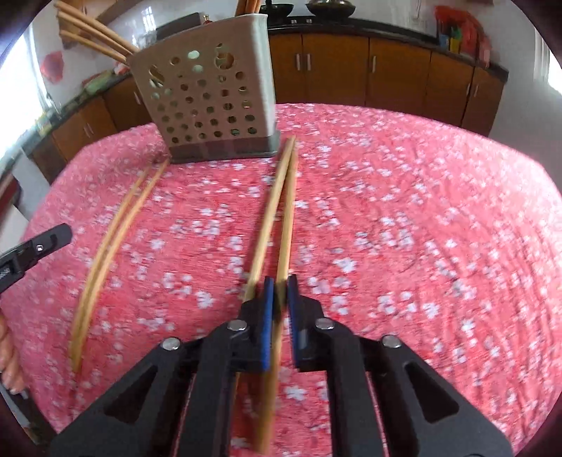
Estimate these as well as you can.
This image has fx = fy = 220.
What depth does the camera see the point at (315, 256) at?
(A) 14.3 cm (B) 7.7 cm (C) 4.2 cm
A
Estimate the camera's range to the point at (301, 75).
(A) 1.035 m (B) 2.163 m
A
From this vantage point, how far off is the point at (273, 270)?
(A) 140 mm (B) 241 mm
A
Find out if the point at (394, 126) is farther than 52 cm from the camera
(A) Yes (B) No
B
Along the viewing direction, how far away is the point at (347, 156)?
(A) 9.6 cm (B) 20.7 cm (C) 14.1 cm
B
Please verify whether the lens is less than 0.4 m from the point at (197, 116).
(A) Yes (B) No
A
